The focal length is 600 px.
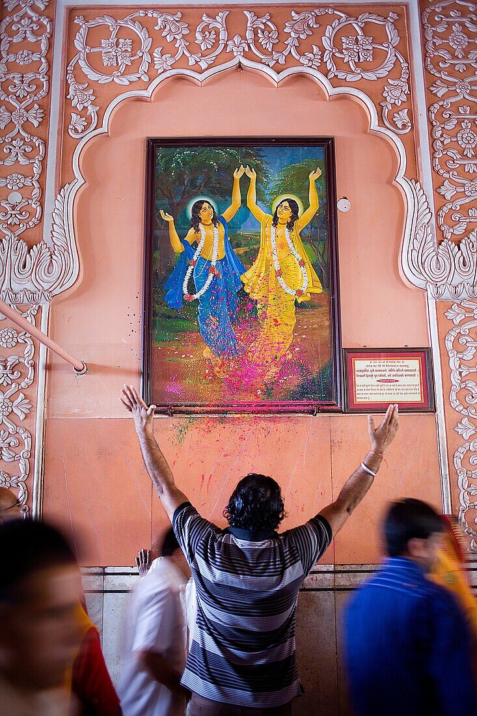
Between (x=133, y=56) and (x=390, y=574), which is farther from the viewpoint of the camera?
(x=133, y=56)

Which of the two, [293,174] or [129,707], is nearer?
[129,707]

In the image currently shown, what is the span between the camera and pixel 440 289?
144 inches

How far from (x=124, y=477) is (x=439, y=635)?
2251 mm

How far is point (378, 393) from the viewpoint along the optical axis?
3557 mm

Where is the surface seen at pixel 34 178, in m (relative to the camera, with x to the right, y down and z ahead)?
(-1.30, -1.14, 3.83)

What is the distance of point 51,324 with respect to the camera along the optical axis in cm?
368

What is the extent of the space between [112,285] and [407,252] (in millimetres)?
1818

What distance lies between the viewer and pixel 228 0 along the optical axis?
400 centimetres

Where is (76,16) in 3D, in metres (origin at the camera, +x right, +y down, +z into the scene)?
(-1.08, -2.28, 4.04)

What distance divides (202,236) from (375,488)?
1.83 metres

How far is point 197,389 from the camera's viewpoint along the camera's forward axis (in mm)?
3568

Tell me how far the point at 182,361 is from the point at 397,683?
2297 millimetres

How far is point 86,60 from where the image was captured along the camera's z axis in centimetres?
397

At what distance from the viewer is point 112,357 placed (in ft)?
11.9

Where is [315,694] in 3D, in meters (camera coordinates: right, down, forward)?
(0.41, 1.80, 3.24)

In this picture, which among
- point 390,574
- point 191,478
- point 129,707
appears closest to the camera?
point 390,574

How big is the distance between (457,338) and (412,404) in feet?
1.61

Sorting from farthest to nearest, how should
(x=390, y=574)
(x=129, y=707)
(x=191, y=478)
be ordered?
(x=191, y=478)
(x=129, y=707)
(x=390, y=574)

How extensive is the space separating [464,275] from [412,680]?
2.63 metres

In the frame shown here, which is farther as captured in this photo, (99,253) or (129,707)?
(99,253)

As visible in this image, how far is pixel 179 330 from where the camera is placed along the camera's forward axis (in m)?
3.64

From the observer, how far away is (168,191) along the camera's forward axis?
3814 mm
